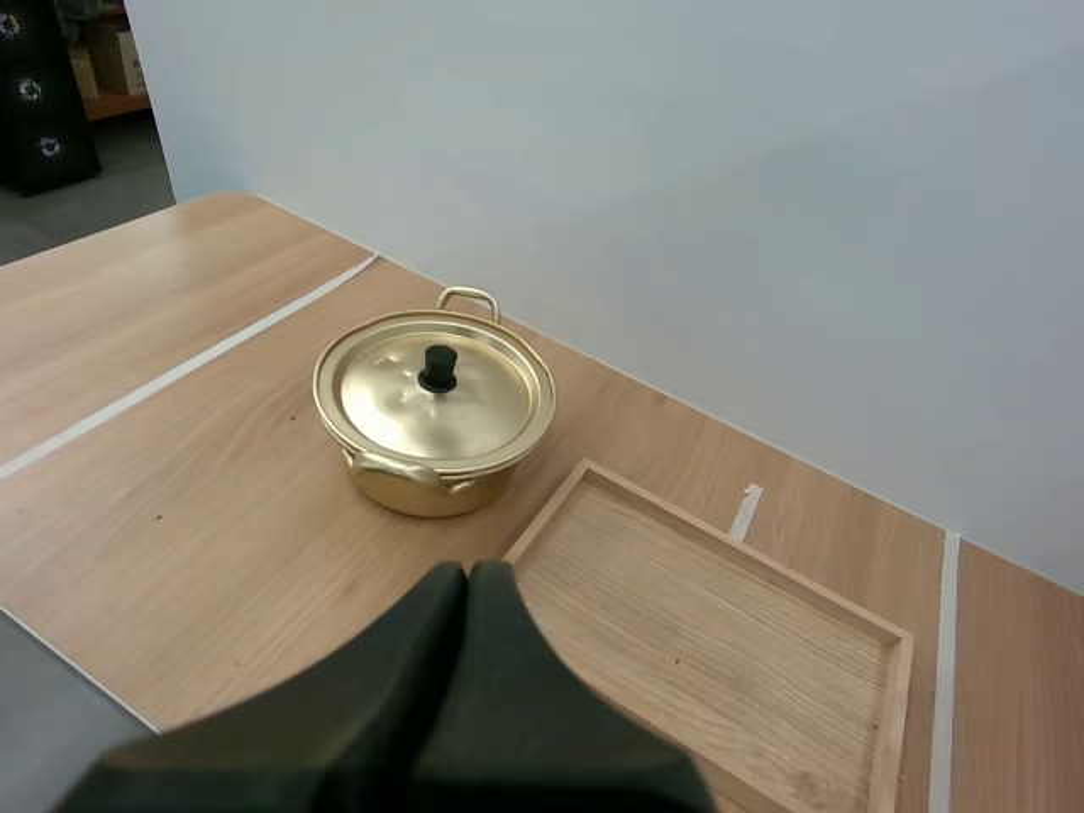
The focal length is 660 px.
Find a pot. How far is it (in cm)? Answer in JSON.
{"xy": [434, 398], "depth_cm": 44.9}
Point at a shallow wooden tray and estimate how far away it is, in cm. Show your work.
Pixel: (776, 681)
Edges: (508, 554), (898, 766)
Apparent size = √((898 - 508)² + (766 - 554)²) = 444 px
True size ≈ 26.0 cm
Distance from the camera = focal length · true size / apparent size = 660 · 26.0 / 444 = 38.6 cm
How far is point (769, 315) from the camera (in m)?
0.53
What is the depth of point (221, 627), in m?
0.38
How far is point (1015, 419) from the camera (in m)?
0.48
